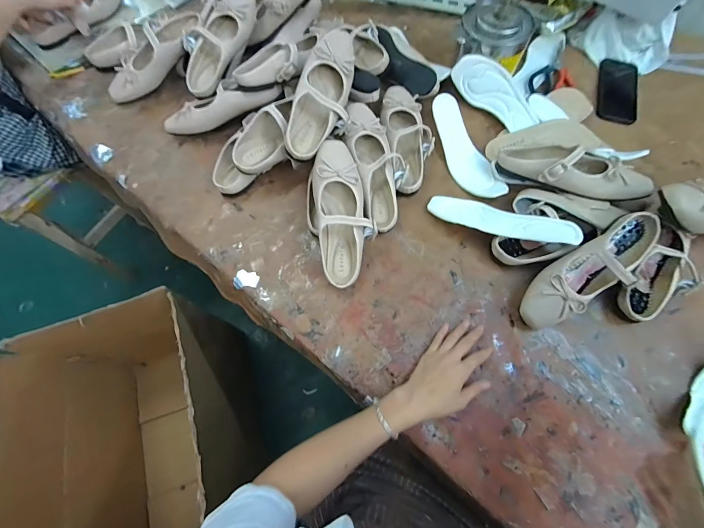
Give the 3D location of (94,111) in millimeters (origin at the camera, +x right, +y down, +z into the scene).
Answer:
(-556, -329, 707)

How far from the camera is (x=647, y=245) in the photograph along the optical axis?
51.5cm

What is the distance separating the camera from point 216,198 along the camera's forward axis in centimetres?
63.2

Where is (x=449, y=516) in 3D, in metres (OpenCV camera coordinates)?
(0.142, 0.366, 0.474)

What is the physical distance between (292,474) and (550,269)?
47.3cm

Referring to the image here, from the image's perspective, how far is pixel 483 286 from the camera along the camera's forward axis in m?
0.556

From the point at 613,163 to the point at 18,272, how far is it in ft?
7.377

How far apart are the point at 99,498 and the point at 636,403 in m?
1.239

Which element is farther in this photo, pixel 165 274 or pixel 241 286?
pixel 165 274

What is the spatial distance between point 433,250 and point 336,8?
0.731m

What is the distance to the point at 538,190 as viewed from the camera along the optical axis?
0.575 metres

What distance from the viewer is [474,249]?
0.578m

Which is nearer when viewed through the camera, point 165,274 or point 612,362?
point 612,362

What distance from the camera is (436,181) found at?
632 millimetres

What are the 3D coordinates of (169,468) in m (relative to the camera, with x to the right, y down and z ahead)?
(-0.587, 0.657, 1.051)

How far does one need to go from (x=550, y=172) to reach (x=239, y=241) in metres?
0.553

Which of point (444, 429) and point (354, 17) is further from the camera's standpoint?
point (354, 17)

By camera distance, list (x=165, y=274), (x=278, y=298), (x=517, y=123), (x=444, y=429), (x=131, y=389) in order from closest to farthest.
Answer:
(x=444, y=429) < (x=278, y=298) < (x=517, y=123) < (x=131, y=389) < (x=165, y=274)

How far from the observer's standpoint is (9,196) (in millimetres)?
850

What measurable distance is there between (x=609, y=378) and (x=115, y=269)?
1464 mm

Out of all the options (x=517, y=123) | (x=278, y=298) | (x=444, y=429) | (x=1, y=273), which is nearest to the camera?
(x=444, y=429)

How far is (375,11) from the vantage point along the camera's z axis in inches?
32.85

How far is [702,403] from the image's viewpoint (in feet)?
1.550
